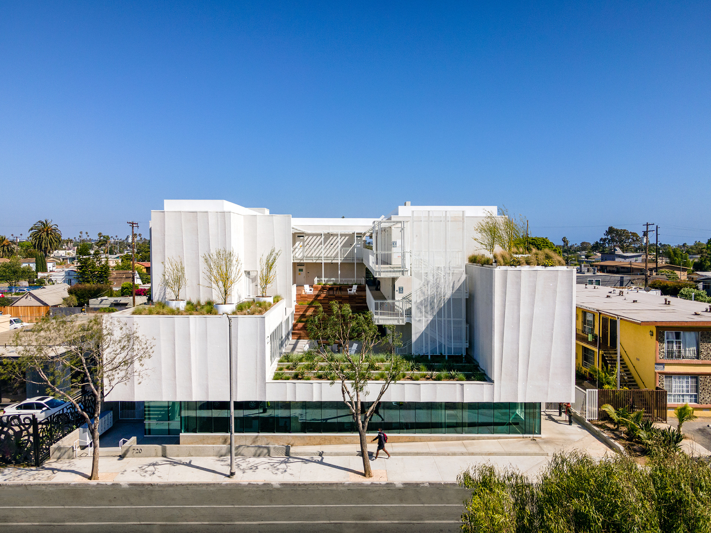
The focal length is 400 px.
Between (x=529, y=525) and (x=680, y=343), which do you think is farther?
(x=680, y=343)

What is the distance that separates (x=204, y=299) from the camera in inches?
862

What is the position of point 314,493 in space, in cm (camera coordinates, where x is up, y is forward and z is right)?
(-828, 1463, -150)

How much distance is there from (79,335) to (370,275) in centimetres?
2254

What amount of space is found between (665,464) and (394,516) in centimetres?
804

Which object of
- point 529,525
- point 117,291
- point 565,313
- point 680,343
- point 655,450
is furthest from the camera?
point 117,291

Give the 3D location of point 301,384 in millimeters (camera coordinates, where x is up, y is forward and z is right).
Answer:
(-5311, 18027, -2436)

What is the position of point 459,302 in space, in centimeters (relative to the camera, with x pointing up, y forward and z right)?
(-192, 2140, 551)

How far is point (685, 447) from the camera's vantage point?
1744cm

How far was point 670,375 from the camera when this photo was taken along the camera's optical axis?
69.4 feet

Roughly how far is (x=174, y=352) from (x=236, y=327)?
114 inches

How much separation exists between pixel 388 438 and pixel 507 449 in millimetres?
5253

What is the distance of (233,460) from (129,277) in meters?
61.1

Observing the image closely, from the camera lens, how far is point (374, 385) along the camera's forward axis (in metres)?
17.9

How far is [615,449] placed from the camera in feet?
57.1

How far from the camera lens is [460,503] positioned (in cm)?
1401

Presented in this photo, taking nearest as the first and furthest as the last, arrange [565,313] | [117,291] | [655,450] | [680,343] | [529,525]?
[529,525] → [655,450] → [565,313] → [680,343] → [117,291]

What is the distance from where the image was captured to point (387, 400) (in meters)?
18.3

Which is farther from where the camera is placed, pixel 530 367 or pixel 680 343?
pixel 680 343

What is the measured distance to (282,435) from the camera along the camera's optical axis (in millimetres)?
18587

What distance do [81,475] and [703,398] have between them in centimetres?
2977

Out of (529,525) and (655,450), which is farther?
(655,450)

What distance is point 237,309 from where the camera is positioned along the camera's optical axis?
19.2 metres
